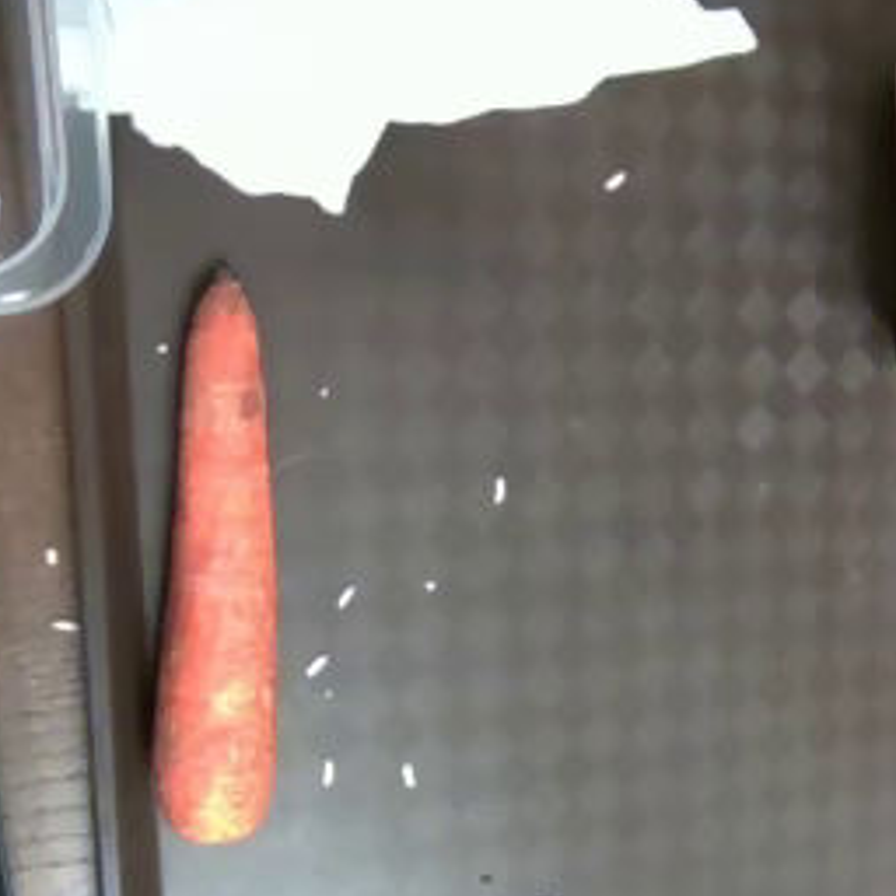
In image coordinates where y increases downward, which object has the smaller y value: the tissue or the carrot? The tissue
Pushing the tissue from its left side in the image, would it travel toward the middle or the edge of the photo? The middle
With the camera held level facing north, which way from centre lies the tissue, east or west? West
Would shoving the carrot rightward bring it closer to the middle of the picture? Yes
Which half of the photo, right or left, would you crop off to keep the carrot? Right
